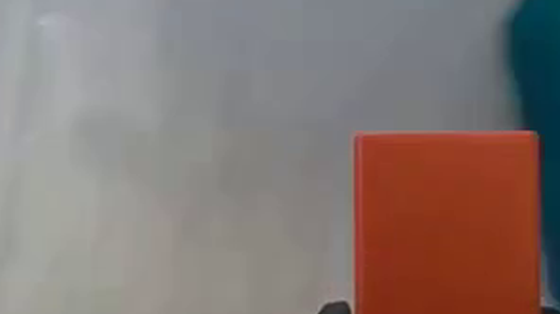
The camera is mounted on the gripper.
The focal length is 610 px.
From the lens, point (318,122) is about 26.5 centimetres away.
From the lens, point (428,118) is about 28.2 centimetres away.
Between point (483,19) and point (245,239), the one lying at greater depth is point (483,19).
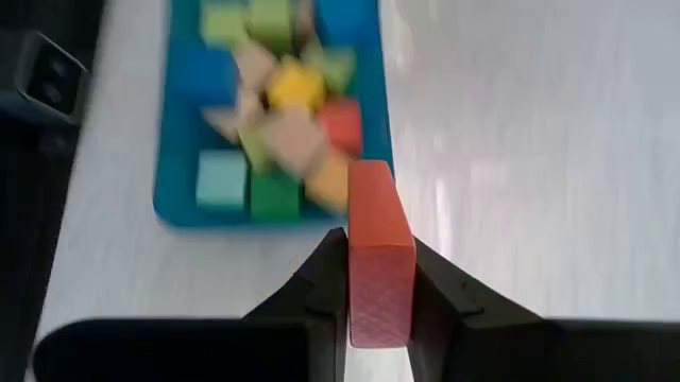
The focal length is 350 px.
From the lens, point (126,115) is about 25.6 centimetres away.
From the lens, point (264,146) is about 19.0 centimetres away.
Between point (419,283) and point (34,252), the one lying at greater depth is point (34,252).
